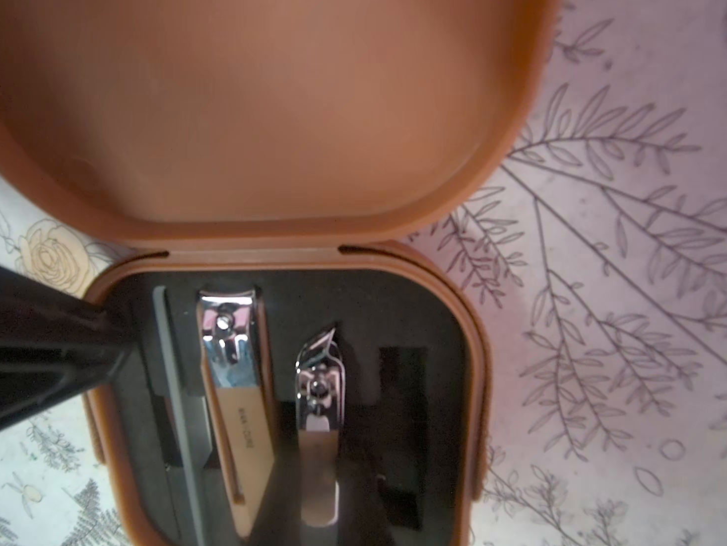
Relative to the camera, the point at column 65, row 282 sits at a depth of 9.9 cm.
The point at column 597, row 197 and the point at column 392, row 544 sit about 8.7 cm from each other.
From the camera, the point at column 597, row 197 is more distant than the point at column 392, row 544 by 2.7 cm.
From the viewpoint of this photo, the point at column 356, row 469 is 8.3 cm away.
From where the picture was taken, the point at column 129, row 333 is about 8.2 cm away.
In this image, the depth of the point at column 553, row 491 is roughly 11.2 cm.
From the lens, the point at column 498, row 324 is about 9.9 cm away.
